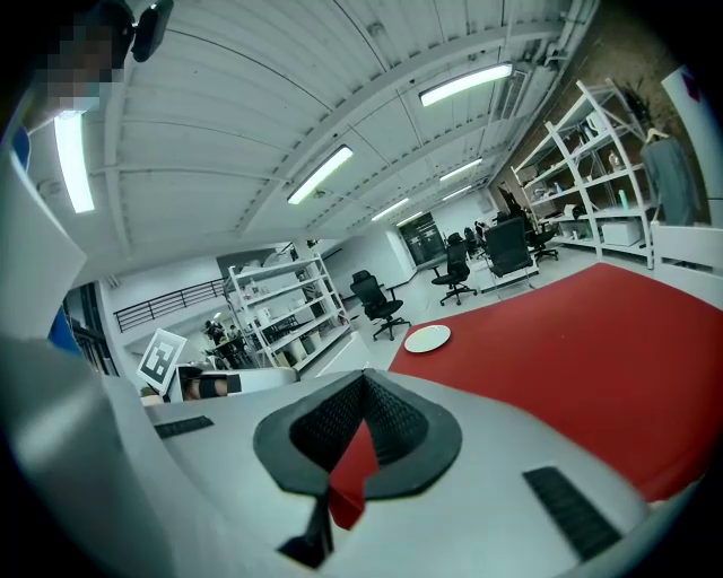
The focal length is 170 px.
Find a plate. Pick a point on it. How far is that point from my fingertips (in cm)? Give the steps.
Where the fingertips would meet: at (352, 369), depth ≈ 10.7 cm
Plate: at (428, 338), depth ≈ 50.9 cm
Forward = object depth − fingertip depth = 50.9 − 10.7 = 40.2 cm
Right of the fingertips ≈ 21.6 cm
Down from the fingertips ≈ 10.2 cm
Total distance = √(forward² + right² + down²) = √(40.2² + 21.6² + 10.2²) = 46.8 cm
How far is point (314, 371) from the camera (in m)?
2.483
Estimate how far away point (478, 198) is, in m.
4.168
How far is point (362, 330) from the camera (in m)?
3.403
